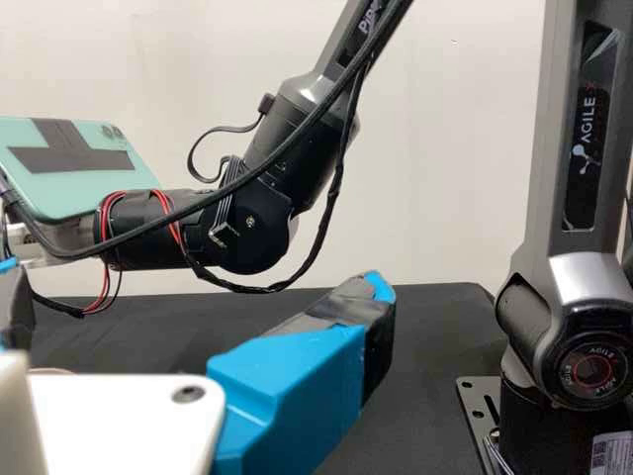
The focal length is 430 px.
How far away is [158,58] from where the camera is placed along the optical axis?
0.668 meters

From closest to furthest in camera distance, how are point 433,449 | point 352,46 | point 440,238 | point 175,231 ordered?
point 352,46 → point 175,231 → point 433,449 → point 440,238

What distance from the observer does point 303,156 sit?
0.930ft

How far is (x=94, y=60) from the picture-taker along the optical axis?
682mm

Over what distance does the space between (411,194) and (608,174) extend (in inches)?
18.13

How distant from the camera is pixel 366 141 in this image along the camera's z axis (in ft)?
2.245

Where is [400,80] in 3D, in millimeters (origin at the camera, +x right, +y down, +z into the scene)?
(126, -238, 656)

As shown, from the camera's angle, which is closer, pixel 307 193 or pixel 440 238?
pixel 307 193

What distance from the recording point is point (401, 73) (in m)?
0.653

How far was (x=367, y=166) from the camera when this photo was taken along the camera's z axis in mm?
696

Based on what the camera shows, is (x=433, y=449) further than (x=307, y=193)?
Yes

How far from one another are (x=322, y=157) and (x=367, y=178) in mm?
422

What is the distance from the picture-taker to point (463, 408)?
1.400ft

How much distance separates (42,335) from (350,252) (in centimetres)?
49.2

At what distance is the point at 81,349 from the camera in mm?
608

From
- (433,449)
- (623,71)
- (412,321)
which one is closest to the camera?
(623,71)

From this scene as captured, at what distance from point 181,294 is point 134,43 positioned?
1.337 ft

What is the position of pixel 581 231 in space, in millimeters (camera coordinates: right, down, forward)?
(152, -4, 251)

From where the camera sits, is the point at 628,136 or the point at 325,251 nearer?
the point at 628,136

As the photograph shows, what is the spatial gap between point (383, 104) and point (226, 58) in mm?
247

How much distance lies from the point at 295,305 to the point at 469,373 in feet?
0.917

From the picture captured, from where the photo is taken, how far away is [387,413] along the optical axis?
1.414 feet

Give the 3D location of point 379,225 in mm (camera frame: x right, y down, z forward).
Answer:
(104, -21, 717)
